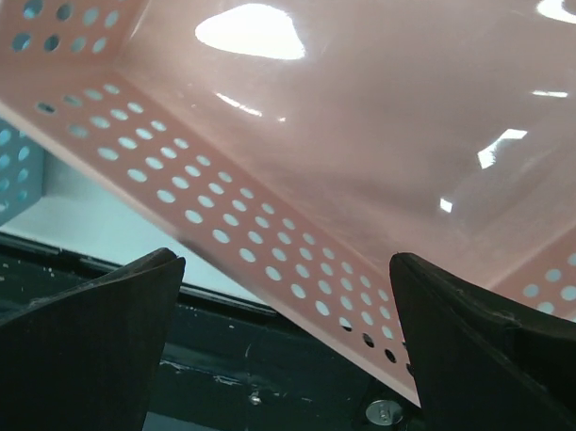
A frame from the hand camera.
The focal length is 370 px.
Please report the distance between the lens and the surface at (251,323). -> That's 278 millimeters.
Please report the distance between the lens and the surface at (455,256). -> That's 236 millimeters.
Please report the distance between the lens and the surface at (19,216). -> That's 258 millimeters.
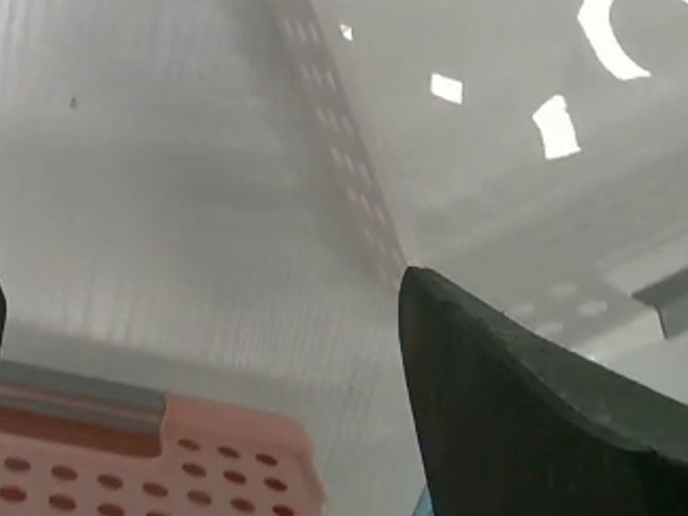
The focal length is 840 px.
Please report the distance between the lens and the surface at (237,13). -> That's 279 millimeters.
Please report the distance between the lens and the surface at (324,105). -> That's 276 millimeters.
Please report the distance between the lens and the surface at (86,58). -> That's 268 millimeters.
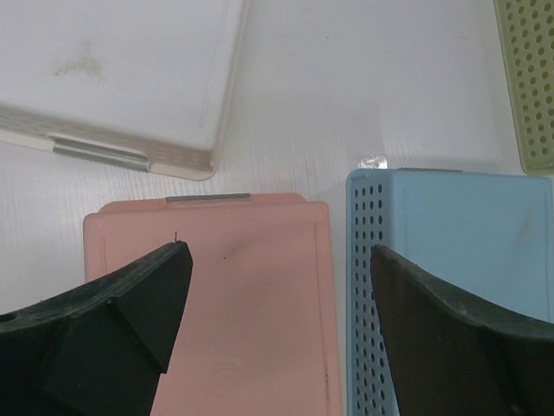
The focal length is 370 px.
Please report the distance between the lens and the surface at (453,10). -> That's 456 millimeters.
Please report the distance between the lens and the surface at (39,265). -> That's 335 millimeters.
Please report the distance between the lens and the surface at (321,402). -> That's 302 millimeters.
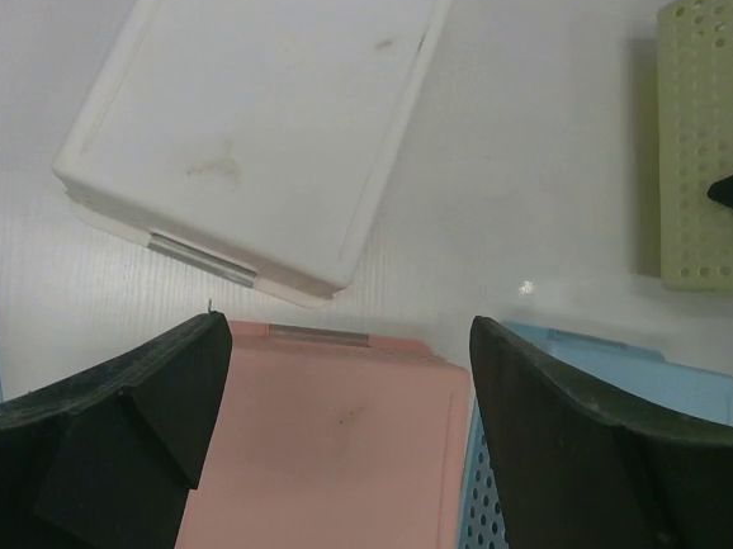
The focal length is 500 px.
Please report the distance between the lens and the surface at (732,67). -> That's 409 millimeters.
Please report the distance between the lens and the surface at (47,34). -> That's 357 millimeters.
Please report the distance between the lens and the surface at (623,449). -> That's 60 millimeters.
